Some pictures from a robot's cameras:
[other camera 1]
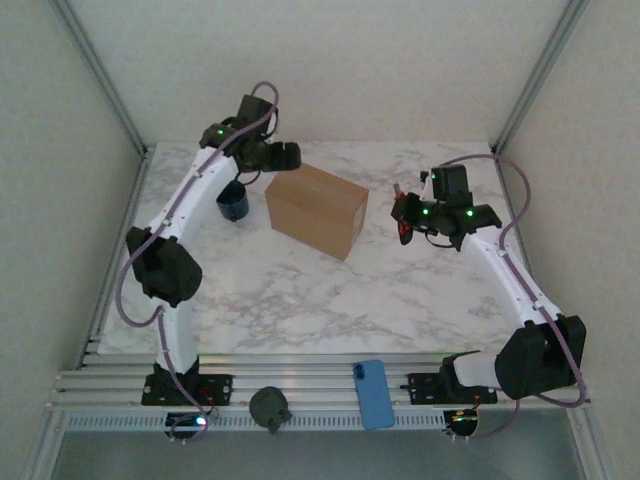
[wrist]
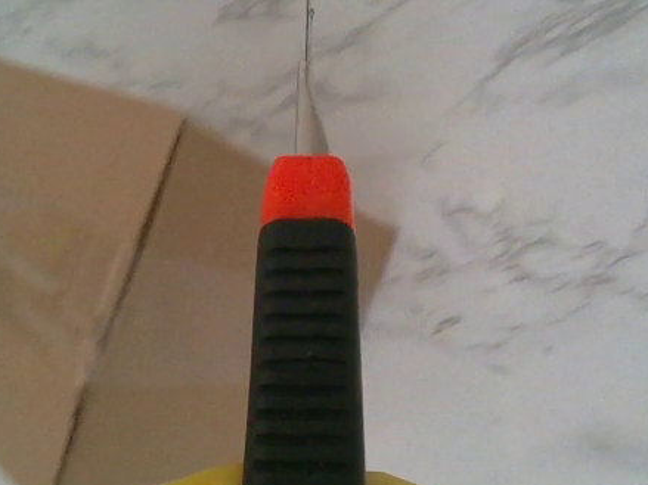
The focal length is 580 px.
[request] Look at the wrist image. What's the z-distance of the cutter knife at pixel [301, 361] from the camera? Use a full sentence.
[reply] Measured from the camera, the cutter knife at pixel [301, 361] is 7.0 centimetres away.
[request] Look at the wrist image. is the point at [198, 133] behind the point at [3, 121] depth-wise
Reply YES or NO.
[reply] NO
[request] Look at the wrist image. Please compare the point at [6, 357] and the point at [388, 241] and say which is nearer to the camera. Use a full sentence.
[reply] Between the point at [6, 357] and the point at [388, 241], the lens is nearest to the point at [6, 357].
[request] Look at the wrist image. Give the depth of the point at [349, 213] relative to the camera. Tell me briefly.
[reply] The depth at the point at [349, 213] is 8.0 centimetres.
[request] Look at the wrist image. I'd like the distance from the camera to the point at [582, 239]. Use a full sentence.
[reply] The estimated depth of the point at [582, 239] from the camera is 26.7 centimetres.
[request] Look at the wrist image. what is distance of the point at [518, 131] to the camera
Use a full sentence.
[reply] From the lens, the point at [518, 131] is about 28.9 centimetres away.
